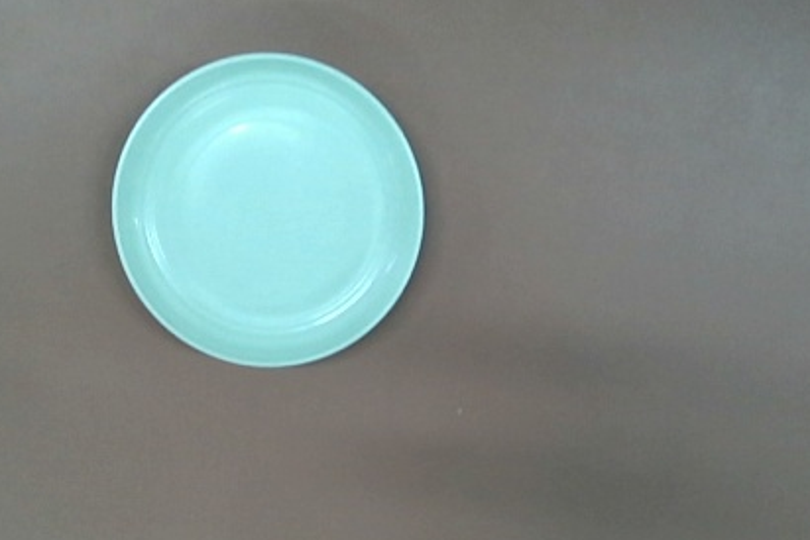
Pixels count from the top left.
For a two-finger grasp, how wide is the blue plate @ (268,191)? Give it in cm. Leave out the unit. 19.9
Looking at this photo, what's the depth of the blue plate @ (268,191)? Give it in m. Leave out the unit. 0.502
